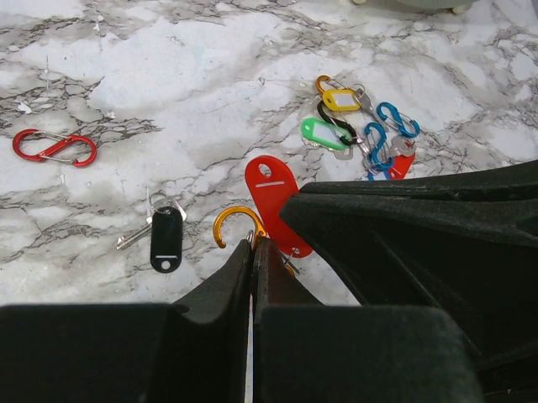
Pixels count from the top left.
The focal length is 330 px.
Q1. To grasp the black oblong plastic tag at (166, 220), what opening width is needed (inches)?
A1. 0.8 in

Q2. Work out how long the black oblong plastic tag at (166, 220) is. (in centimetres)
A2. 4.9 cm

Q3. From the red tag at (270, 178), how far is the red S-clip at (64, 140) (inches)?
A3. 7.0 in

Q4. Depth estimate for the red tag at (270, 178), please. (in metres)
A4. 0.130 m

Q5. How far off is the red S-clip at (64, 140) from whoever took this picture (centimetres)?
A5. 22.8 cm

